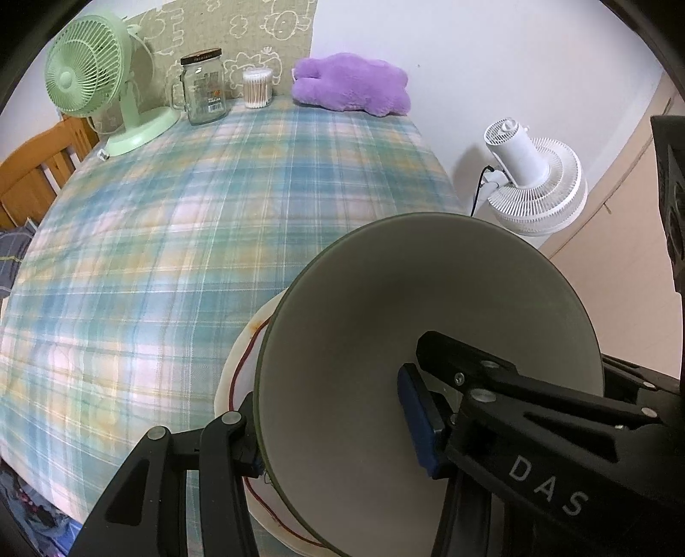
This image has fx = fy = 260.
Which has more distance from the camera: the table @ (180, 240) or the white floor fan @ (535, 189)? Probably the white floor fan.
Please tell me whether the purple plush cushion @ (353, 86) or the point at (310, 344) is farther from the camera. Farther: the purple plush cushion @ (353, 86)
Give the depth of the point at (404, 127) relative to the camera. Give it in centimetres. The point at (404, 127) sits about 39.7cm away.
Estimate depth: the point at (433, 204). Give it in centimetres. Roughly 29.7cm.
